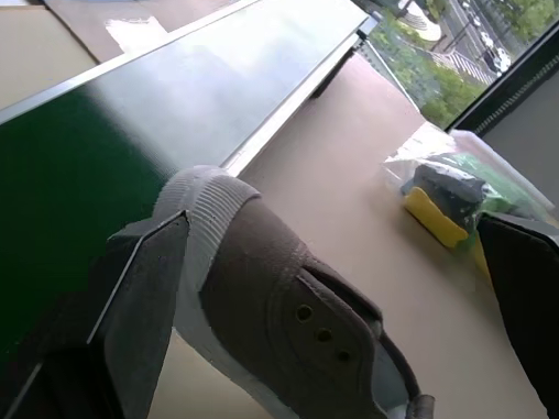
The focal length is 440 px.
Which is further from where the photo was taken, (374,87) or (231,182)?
(374,87)

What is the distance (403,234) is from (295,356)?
0.916 ft

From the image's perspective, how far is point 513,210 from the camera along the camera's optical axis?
1.372ft

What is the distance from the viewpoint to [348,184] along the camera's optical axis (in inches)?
15.49

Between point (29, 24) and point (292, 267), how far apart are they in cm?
26.2

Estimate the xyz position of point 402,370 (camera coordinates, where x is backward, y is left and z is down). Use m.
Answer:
(-0.174, -0.050, 0.065)

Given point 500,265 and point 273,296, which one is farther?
point 273,296

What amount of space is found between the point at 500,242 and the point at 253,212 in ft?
0.259

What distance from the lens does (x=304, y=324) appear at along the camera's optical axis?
136 mm

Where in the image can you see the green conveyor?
(47, 180)

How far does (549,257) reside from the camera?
74 millimetres

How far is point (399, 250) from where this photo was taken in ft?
1.241

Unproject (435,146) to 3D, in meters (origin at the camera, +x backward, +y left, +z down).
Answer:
(-0.485, -0.177, -0.071)

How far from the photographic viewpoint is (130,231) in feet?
0.284

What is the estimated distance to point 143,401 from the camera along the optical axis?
0.077 m

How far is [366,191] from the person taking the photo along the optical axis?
1.329ft

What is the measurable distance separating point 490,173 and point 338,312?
15.96 inches

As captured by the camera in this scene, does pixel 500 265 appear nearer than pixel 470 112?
Yes
